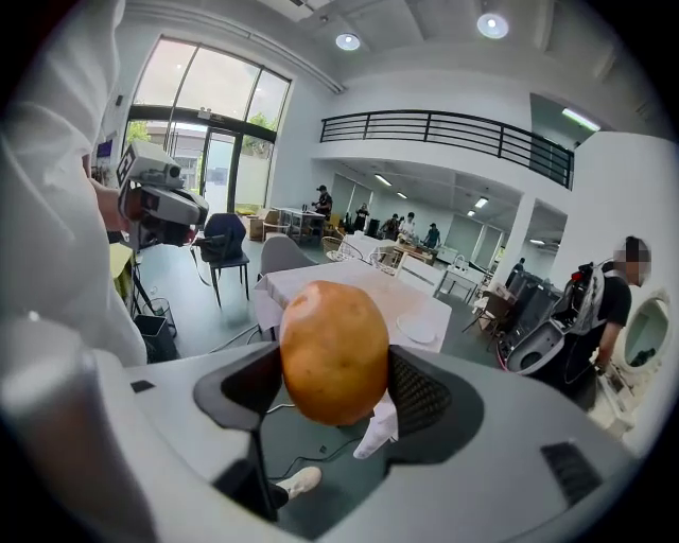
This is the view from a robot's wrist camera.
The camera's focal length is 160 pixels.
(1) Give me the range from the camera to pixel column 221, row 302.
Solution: Estimated at 4.7 feet.
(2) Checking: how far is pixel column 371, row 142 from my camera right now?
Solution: It's roughly 10.4 feet from the lens.
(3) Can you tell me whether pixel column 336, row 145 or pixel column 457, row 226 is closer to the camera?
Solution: Pixel column 336, row 145 is the nearer one.
